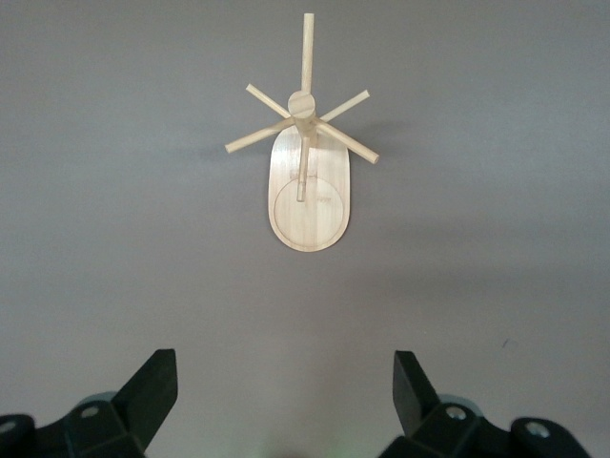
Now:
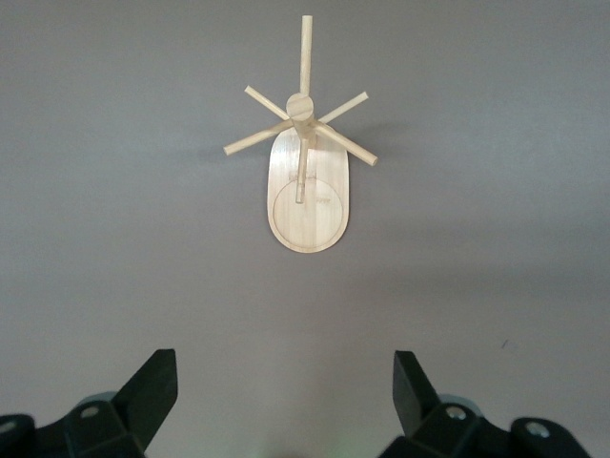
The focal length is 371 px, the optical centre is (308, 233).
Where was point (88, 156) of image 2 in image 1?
[89, 155]
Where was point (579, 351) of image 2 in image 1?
[580, 351]
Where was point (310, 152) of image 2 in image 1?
[311, 150]
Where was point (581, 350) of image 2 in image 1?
[582, 350]
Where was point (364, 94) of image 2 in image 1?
[365, 93]
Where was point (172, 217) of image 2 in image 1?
[173, 215]
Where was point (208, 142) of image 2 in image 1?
[209, 141]
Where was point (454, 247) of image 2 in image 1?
[455, 246]
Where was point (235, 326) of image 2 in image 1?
[236, 325]
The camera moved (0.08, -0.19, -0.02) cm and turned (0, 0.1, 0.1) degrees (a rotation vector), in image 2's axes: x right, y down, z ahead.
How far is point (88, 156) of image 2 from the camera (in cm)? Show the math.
Same point in image 1: (89, 155)
Lens distortion: small
Without the rotation = (89, 155) rotated by (0, -0.1, -0.1) degrees = (88, 155)
Shift in y = 155 − 156 = -1 px, too small to triangulate
Estimated depth ≈ 63.5 cm
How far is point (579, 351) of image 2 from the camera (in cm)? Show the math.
Same point in image 1: (580, 351)
Lens distortion: small
Without the rotation = (580, 351) rotated by (0, -0.1, -0.1) degrees = (579, 350)
Shift in y = 350 − 351 = -1 px, too small to triangulate
Estimated depth ≈ 65.6 cm
